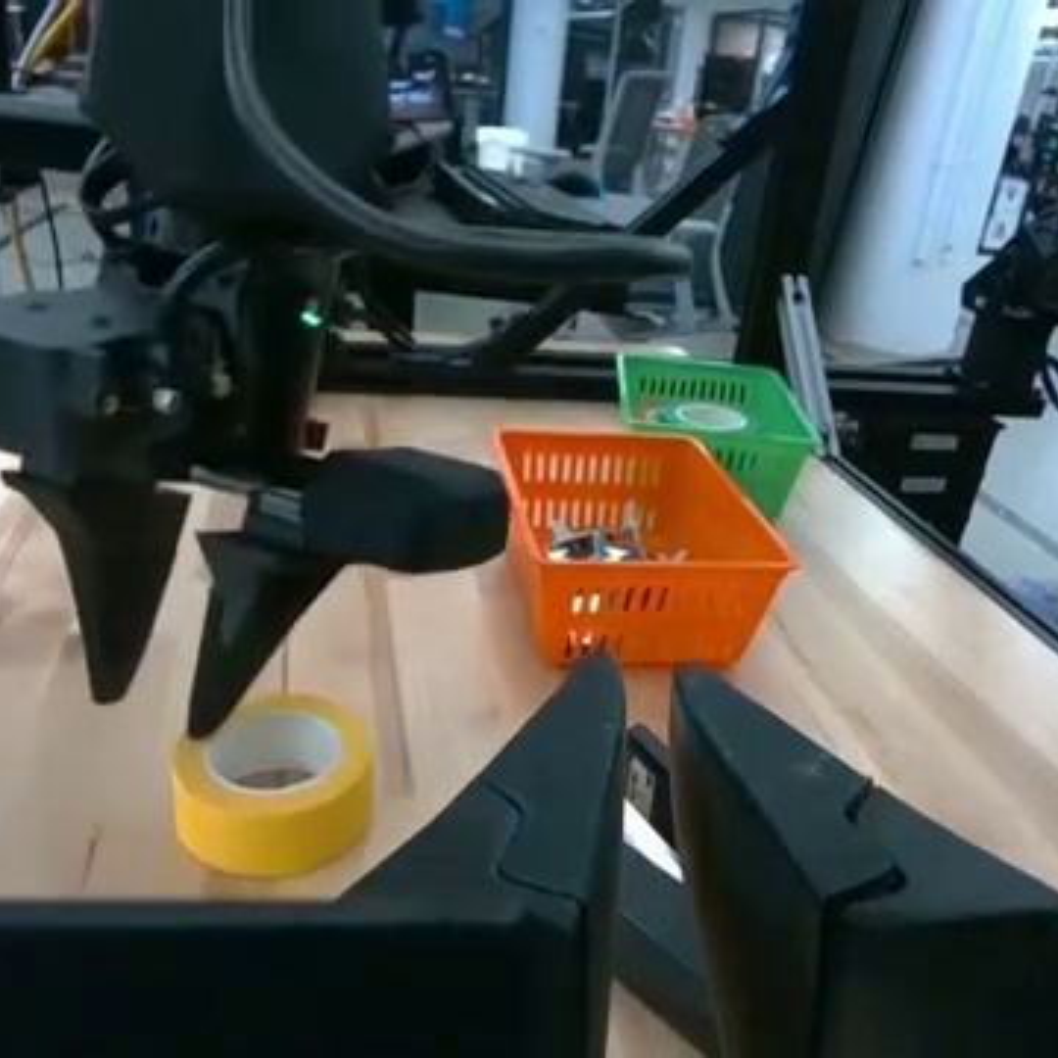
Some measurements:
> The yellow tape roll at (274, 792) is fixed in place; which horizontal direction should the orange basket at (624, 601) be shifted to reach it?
left
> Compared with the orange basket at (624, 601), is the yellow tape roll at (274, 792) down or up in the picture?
down
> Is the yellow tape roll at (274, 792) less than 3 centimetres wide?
no
